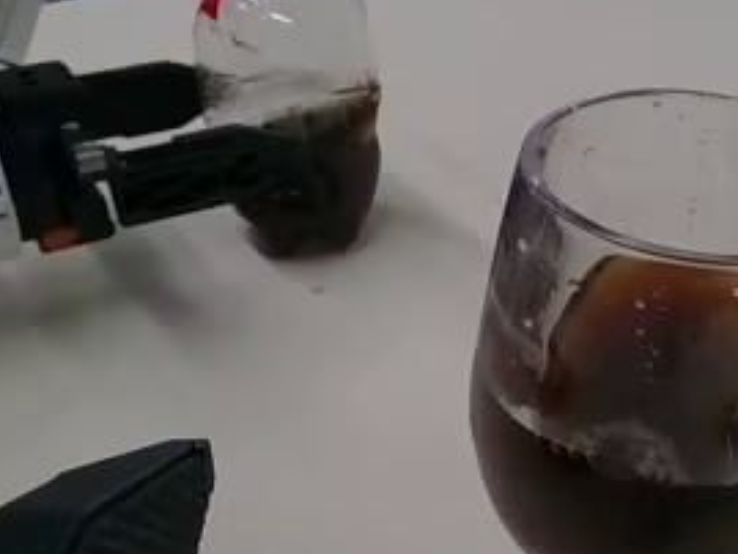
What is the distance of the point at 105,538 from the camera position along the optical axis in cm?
7.7

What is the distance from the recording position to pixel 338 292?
452 millimetres

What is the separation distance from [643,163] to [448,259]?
11.27 inches

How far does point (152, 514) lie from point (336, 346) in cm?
33.5

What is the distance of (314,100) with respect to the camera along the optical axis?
426 millimetres

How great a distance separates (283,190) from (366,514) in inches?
5.71

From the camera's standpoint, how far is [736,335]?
0.16 meters

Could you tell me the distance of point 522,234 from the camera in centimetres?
17.5

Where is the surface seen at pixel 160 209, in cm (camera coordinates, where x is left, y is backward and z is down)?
(7.4, -40.2, -2.4)

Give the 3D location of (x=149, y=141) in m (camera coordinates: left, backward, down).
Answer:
(0.094, -0.487, -0.058)

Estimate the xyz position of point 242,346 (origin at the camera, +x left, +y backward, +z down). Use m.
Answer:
(0.048, -0.421, 0.027)

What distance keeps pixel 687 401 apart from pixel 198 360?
274 mm

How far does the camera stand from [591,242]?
16.2 cm

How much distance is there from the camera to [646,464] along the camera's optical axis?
0.552 ft

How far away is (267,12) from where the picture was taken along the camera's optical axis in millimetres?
414

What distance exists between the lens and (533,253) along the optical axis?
0.17m
